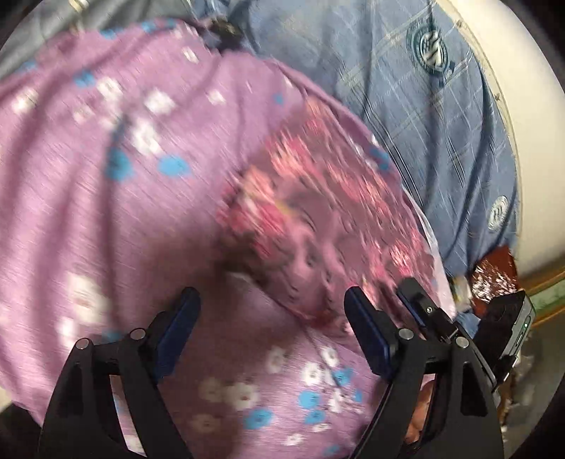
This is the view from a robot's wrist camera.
(1) which of the surface at (436, 183) and the surface at (427, 108) does the camera see from farther away
Solution: the surface at (436, 183)
(2) which of the surface at (417, 147) and the surface at (226, 87) does the camera see from farther away
Solution: the surface at (417, 147)
(3) which of the surface at (439, 241) and the surface at (303, 67) does the camera see from farther away
Solution: the surface at (439, 241)
(4) Estimate, in the real 3D scene, the distance from the surface at (366, 126) to the surface at (417, 147). A rough figure will do.
Solution: 144 millimeters
(5) Where along the depth axis is the surface at (366, 126), counting from the camera? A rough figure will do.
Solution: 312 millimeters
